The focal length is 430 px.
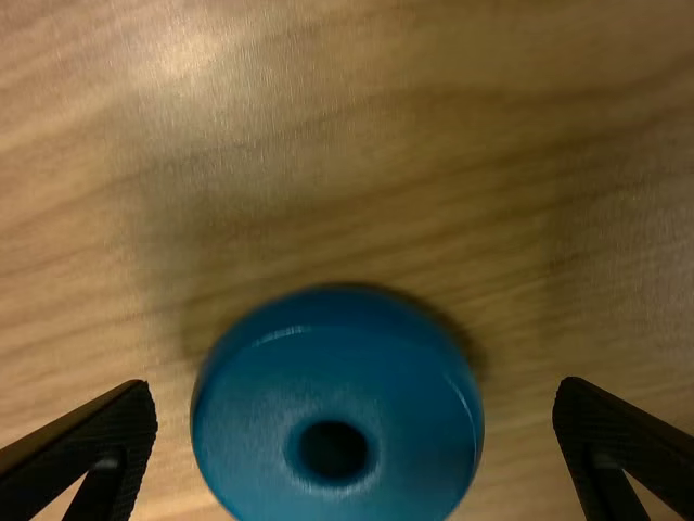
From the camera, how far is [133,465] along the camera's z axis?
0.241ft

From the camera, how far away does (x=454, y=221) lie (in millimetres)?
94

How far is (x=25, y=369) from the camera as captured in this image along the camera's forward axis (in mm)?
111

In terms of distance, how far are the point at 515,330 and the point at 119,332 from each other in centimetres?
9.8

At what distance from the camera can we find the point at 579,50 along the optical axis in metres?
0.08

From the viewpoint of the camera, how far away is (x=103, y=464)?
67 millimetres

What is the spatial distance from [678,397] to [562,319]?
1.49 inches

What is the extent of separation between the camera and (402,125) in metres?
0.09

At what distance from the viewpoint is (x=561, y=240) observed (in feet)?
0.31

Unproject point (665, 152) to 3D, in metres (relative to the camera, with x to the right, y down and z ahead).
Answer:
(0.065, -0.022, 0.087)

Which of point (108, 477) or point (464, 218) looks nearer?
point (108, 477)

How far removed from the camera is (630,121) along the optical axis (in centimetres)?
8.6

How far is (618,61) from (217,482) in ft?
0.40

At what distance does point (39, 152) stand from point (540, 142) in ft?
0.36

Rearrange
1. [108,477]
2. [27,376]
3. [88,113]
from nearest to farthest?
[108,477]
[88,113]
[27,376]

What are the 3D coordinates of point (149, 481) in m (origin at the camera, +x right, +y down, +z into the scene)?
(-0.058, 0.064, 0.121)

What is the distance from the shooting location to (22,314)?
0.11 m

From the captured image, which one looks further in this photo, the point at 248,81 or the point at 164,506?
the point at 164,506

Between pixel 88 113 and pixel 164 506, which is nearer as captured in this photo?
pixel 88 113

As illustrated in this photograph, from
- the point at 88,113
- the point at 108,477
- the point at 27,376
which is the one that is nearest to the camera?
the point at 108,477

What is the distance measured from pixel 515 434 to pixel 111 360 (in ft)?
0.35

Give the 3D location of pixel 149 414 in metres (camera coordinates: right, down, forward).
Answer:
(-0.038, 0.029, 0.080)

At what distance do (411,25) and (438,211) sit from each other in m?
0.04
